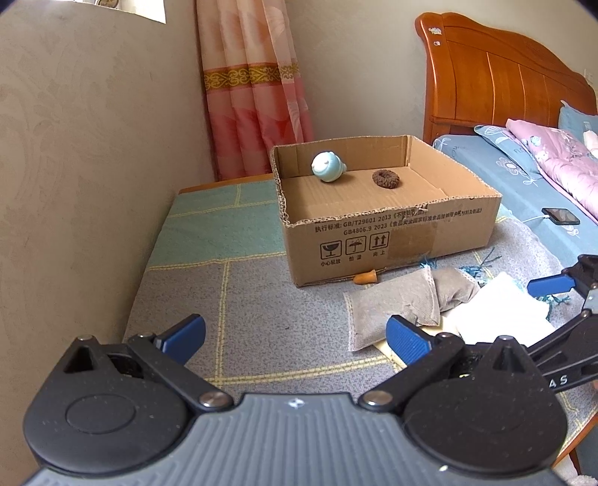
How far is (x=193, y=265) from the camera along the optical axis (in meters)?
0.321

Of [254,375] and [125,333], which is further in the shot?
[125,333]

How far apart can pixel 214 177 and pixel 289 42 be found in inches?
21.40

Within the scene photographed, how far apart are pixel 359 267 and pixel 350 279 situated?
17 millimetres

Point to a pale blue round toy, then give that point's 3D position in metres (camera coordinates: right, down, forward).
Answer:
(328, 167), at (0.049, -0.126, 0.405)

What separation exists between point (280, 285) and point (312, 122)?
1.078m

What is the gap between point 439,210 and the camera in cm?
24.6

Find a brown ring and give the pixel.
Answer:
(386,177)

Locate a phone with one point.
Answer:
[561,216]

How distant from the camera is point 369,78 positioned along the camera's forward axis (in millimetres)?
1065

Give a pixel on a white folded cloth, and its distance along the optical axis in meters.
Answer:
[501, 310], 0.206 meters

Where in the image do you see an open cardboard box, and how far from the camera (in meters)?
[392, 239], 0.261 meters

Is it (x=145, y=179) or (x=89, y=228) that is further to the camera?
(x=145, y=179)

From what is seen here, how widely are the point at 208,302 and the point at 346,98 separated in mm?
1170

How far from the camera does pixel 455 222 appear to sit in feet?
0.855

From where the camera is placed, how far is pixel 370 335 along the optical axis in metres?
0.211

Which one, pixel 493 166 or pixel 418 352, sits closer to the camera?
pixel 418 352

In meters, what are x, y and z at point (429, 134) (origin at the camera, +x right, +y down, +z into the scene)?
(0.614, -0.535, 1.092)

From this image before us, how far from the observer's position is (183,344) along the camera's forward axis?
110 mm

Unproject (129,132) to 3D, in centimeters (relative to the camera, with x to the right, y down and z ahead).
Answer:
(-23.2, -16.6, 31.3)

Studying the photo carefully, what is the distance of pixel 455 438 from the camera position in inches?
1.60

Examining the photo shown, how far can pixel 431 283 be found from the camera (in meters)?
0.224
